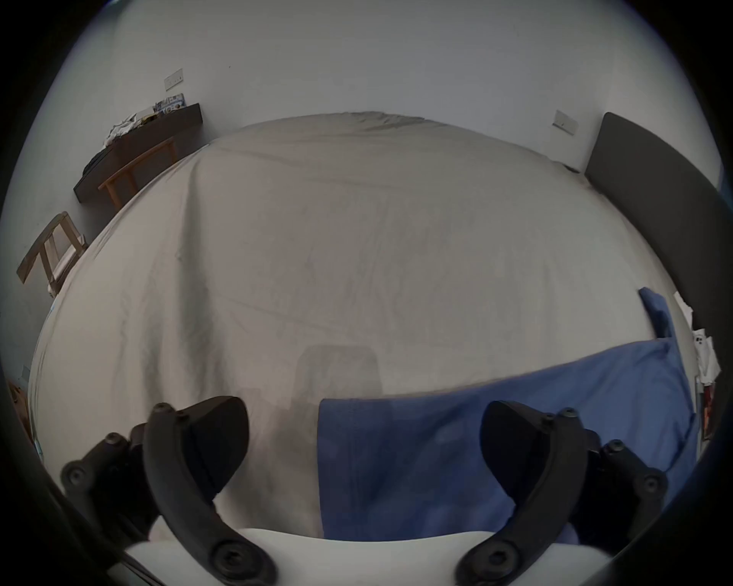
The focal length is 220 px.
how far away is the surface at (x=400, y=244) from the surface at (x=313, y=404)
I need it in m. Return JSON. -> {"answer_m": 0.146}
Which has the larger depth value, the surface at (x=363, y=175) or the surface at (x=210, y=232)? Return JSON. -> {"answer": "surface at (x=363, y=175)"}
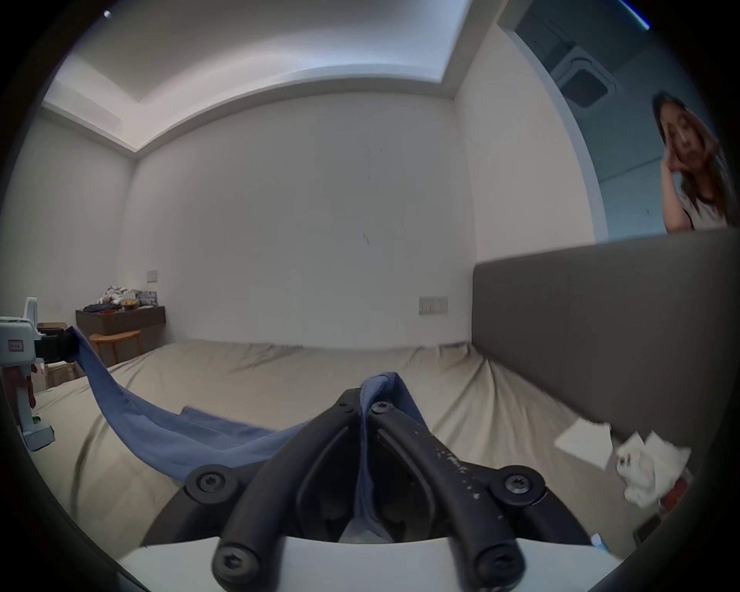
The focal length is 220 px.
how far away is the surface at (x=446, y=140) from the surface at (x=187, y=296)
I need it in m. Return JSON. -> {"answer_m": 2.123}
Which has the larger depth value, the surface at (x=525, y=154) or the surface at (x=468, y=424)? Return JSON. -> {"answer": "surface at (x=525, y=154)"}
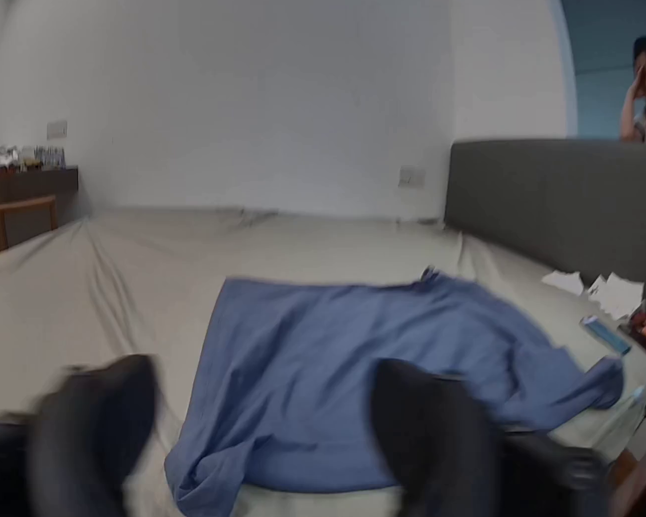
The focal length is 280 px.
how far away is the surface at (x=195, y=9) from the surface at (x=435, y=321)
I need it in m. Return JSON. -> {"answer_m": 1.785}
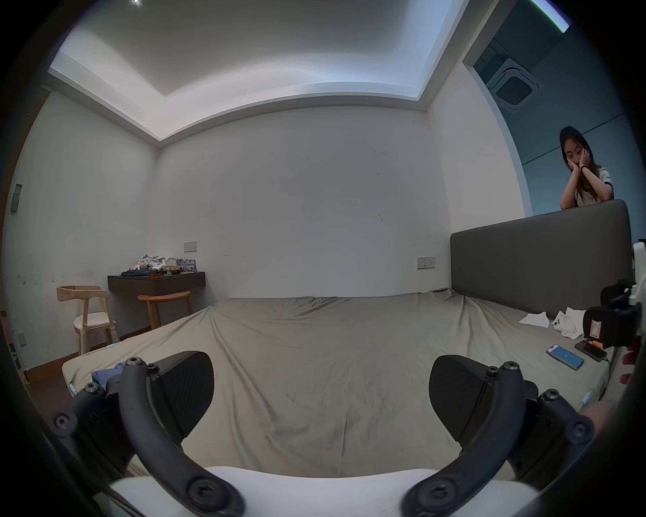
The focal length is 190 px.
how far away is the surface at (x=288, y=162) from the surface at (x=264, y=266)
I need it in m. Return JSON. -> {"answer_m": 0.933}
